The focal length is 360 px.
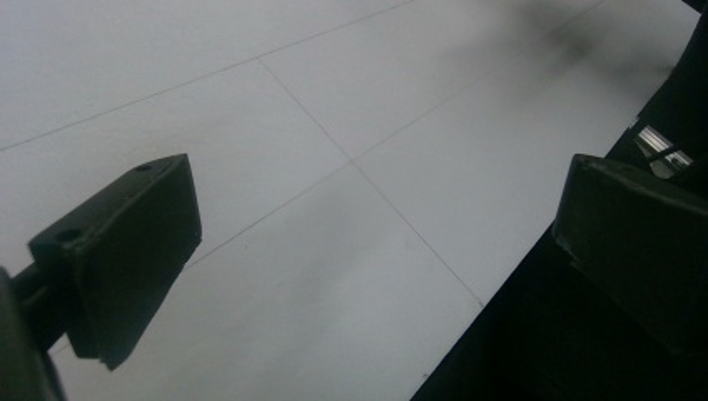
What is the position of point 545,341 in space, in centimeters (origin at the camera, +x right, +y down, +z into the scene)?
(10.3, 7.6, 19.4)

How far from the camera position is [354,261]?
0.18 metres

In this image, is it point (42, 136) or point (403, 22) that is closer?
point (42, 136)

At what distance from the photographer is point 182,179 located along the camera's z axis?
79 mm

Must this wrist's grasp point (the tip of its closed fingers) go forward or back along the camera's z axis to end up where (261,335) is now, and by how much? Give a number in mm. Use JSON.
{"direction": "forward", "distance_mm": 49}

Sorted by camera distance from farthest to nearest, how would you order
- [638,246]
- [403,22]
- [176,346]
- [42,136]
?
[403,22] → [42,136] → [176,346] → [638,246]

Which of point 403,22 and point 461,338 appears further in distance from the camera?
point 403,22

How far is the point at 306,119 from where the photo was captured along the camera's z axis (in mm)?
218

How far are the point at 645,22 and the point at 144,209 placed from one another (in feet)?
1.83

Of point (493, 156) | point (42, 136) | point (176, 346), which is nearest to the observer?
point (176, 346)

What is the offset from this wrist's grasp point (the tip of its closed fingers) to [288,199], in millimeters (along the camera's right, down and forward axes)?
(-39, 4, 82)

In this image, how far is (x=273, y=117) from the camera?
0.695 ft

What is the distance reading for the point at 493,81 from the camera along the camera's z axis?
28.7cm

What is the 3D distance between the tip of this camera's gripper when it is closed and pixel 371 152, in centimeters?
11.5

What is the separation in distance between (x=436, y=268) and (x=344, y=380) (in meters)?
0.07

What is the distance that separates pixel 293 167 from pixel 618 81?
1.101 ft

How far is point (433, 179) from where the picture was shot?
0.22 meters

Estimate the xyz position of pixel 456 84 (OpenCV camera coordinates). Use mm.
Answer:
(77, -88, 272)

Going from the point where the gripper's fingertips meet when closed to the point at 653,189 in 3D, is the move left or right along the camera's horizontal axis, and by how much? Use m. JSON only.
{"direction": "right", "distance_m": 0.049}

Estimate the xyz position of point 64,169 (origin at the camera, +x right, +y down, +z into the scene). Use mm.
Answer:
(-133, -14, 165)

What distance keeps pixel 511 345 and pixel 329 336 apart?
0.318 ft

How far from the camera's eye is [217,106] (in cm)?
20.5

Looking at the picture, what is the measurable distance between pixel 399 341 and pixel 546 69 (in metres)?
0.28

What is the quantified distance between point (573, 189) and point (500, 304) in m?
0.13

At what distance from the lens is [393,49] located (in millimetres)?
271

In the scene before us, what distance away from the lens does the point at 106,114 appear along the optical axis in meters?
0.18

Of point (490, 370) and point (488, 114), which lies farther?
point (488, 114)
